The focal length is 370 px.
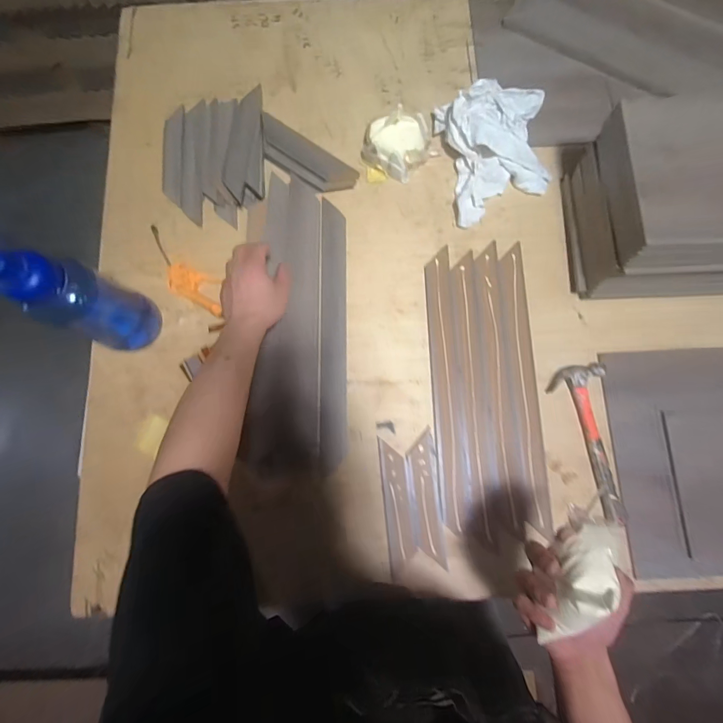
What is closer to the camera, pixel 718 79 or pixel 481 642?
pixel 481 642

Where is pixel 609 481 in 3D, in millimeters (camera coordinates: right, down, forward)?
(418, 201, 617)

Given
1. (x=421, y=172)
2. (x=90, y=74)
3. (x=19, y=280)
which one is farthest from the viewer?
(x=90, y=74)

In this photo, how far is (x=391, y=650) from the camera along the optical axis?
72.6 centimetres

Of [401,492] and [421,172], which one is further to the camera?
[421,172]

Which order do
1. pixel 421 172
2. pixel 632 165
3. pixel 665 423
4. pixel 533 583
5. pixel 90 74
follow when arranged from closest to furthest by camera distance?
pixel 533 583, pixel 632 165, pixel 665 423, pixel 421 172, pixel 90 74

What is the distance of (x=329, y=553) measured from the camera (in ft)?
2.020

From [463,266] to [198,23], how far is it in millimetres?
798

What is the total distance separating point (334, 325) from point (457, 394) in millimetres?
253

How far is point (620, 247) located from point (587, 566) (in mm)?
463

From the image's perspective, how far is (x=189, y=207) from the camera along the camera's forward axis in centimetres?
71.2

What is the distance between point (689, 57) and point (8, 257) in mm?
1279

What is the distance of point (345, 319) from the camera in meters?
0.680

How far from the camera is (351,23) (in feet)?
2.629

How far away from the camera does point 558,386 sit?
2.147ft

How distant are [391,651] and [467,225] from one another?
2.778ft

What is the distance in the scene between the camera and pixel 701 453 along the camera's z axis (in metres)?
0.634

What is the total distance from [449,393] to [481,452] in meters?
0.111

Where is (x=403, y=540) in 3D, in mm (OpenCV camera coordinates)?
(69, 295, 603)

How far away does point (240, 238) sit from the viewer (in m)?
0.715

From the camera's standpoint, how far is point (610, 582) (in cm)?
35.6

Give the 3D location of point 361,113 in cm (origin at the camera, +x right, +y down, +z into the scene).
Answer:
(-0.1, -51.3, 75.8)

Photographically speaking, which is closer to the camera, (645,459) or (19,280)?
(19,280)
